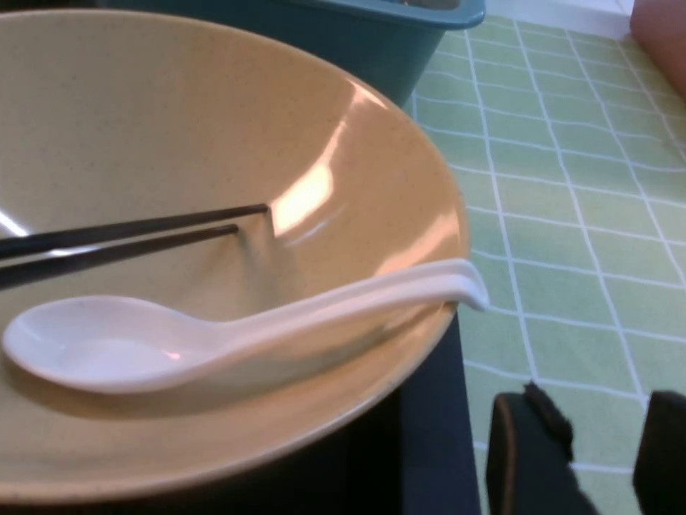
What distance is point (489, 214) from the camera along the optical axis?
1.169 ft

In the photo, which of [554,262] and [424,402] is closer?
[424,402]

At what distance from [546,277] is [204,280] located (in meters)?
0.169

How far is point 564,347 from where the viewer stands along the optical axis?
291 mm

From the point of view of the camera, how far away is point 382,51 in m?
0.343

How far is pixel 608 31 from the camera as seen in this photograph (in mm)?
573

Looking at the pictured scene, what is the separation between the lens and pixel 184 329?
22.5 cm

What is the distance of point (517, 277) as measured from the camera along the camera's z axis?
321 millimetres

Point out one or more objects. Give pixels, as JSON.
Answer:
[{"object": "spoon", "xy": [118, 350]}]

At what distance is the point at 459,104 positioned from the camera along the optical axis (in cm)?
44.4

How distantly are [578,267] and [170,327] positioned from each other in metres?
0.212

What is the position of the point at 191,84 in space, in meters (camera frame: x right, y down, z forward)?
(-0.064, -0.073, 0.278)

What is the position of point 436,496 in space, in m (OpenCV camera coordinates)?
(0.028, 0.071, 0.191)

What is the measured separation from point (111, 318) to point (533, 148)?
289 millimetres

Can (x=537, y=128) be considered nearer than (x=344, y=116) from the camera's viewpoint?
No

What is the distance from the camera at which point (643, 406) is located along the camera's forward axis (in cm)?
27.2

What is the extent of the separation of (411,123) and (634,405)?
151 mm
